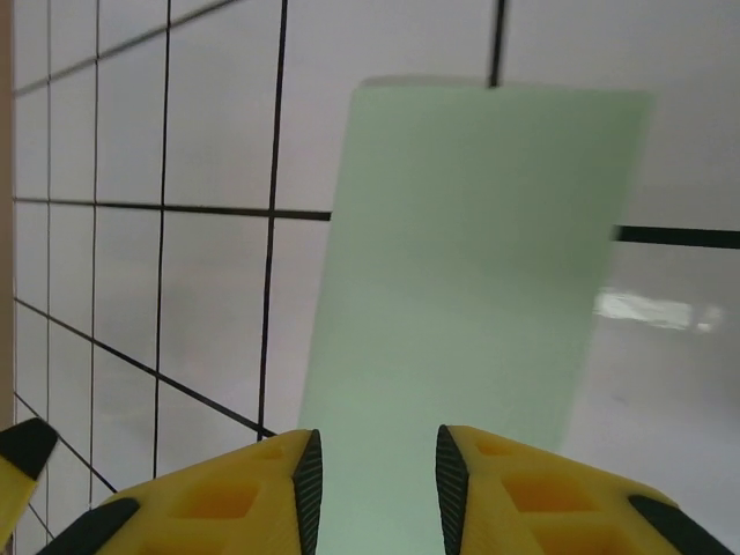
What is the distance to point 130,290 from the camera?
29.5 cm

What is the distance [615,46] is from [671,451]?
0.334ft

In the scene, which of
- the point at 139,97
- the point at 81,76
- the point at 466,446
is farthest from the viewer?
the point at 81,76

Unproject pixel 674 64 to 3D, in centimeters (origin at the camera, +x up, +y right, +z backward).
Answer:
(5.2, 7.2, -10.7)

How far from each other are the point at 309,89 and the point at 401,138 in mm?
54

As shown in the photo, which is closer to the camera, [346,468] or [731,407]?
[731,407]

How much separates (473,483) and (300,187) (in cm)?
14.8

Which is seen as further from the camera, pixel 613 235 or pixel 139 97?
pixel 139 97

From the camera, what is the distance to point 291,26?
0.623 ft

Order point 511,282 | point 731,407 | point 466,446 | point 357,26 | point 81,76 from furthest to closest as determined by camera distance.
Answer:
point 81,76 → point 357,26 → point 511,282 → point 731,407 → point 466,446

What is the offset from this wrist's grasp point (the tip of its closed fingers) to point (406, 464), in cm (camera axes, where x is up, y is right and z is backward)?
(-3.0, 1.1, -6.8)

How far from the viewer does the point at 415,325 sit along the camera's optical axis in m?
0.156

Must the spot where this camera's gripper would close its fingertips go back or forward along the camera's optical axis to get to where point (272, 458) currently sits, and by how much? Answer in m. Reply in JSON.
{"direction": "back", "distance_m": 0.017}

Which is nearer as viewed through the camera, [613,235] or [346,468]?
[613,235]

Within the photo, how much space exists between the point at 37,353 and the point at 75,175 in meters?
0.188

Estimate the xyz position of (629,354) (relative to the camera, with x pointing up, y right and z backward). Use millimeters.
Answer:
(-18, 66, -115)

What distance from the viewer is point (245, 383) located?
0.717ft

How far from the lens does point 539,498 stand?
0.072m

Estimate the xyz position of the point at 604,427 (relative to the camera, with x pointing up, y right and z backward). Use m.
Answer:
(-0.038, 0.062, -0.120)

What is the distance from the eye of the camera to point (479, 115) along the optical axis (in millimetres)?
139

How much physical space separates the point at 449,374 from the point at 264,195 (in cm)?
11.5

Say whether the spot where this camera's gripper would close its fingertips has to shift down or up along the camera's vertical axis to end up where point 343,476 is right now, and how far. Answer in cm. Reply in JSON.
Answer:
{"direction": "down", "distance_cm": 4.3}

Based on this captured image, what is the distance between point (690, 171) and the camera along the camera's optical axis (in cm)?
10.6

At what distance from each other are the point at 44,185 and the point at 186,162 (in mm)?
242

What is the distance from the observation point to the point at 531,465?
0.072 metres

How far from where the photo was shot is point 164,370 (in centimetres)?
27.0

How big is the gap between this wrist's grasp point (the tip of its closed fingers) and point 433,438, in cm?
6.6
